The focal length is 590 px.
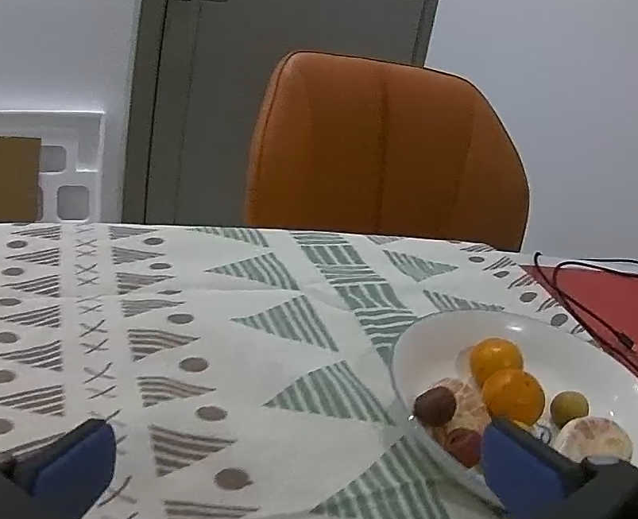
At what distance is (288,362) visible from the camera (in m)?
0.384

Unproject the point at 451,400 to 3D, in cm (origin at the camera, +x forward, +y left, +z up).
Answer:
(33.6, -7.9, -8.3)

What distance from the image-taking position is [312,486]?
29.7cm

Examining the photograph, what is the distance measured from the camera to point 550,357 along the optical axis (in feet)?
1.373

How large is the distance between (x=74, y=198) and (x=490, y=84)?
3.967 feet

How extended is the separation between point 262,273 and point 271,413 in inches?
6.96

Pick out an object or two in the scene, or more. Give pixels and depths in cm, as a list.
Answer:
- orange chair (388, 152): 87.7 cm

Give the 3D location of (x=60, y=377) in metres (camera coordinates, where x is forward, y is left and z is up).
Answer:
(0.328, 0.156, -0.070)

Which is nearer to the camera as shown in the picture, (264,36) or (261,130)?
(261,130)

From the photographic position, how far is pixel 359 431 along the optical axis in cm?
33.7

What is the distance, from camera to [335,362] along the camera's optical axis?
0.400 m

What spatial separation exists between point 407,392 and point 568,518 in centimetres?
26.9

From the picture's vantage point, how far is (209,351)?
1.240 ft

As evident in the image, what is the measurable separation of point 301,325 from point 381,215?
488 mm

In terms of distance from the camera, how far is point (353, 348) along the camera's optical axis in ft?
1.376

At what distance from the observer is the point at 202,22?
154.6 cm

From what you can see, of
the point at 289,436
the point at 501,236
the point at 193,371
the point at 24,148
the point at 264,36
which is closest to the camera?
the point at 289,436

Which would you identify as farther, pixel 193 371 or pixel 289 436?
pixel 193 371
